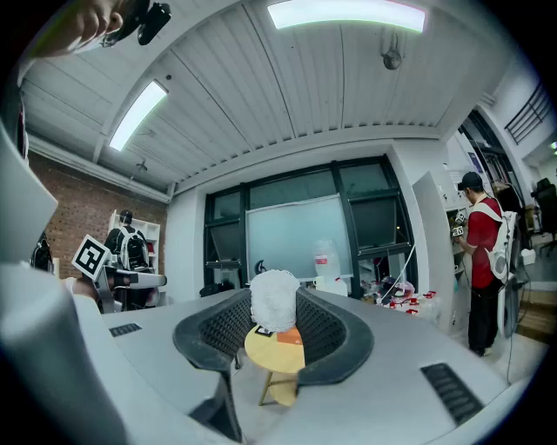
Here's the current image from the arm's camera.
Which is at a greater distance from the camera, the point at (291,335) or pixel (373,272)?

pixel (373,272)

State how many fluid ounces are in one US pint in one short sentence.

One US pint contains 16 US fluid ounces.

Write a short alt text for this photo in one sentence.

A fisheye view of a workshop-like room with a fluffy white object on a small round stool and people wearing backpack-like gear.

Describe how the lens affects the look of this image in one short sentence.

A wide fisheye lens bends straight lines and leaves dark, rounded corners.

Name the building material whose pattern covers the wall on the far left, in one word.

Brick

